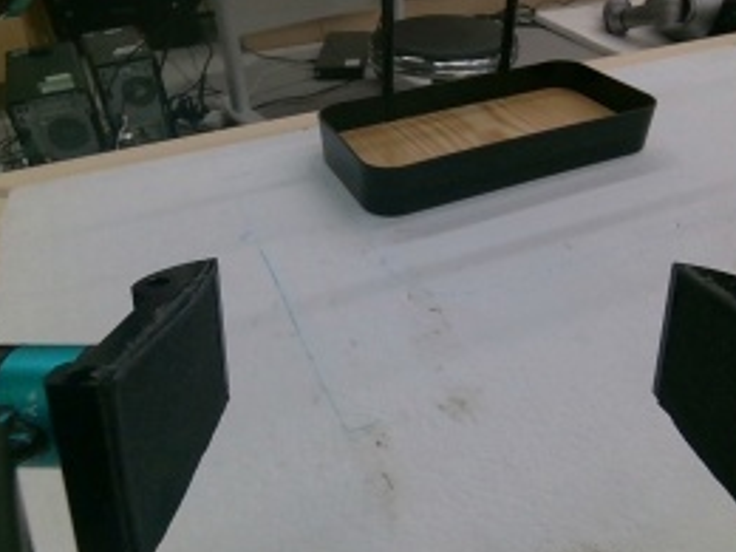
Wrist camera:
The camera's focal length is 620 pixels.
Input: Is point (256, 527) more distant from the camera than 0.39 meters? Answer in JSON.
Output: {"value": false}
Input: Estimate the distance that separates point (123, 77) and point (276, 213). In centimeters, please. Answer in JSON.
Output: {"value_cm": 141.3}
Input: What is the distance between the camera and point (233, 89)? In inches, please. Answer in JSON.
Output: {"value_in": 73.3}
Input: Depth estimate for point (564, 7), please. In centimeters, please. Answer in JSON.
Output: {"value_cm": 271.9}
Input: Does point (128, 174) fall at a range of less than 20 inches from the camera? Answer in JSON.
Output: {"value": true}
